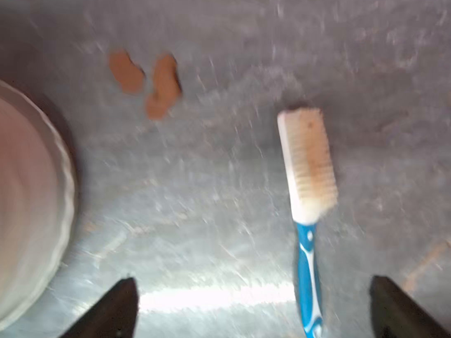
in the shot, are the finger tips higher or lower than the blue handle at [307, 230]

Lower

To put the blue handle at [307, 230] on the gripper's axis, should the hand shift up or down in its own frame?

Down

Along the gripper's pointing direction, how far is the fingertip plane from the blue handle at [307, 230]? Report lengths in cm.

About 12.7 cm

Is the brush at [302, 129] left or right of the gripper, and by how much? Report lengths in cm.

Right by 4.3 cm

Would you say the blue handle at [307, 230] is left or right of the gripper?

Right

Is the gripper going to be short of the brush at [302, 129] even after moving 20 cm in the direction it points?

Nope

